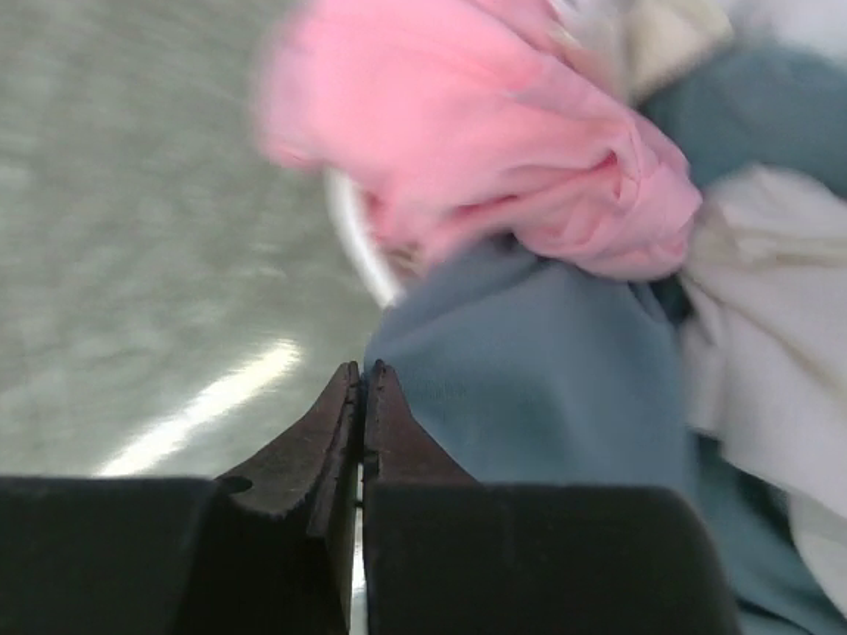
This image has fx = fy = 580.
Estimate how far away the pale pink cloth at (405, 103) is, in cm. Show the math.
True size ≈ 14.7 cm
Opposite edges: (263, 93), (649, 122)
Size in the image = √((649 − 263)² + (122 − 93)²) = 387 px
Distance from the camera = focal length × true size / size in the image = 580 × 14.7 / 387 = 22.0 cm
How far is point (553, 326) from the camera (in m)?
0.187
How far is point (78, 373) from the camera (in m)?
0.345
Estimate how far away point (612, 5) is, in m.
0.196
